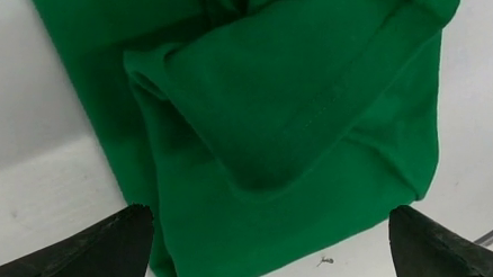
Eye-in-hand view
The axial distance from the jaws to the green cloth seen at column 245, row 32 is 4.4 centimetres.
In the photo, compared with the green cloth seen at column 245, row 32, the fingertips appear lower.
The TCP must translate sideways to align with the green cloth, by 0.8 centimetres left.
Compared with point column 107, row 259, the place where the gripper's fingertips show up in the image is higher.
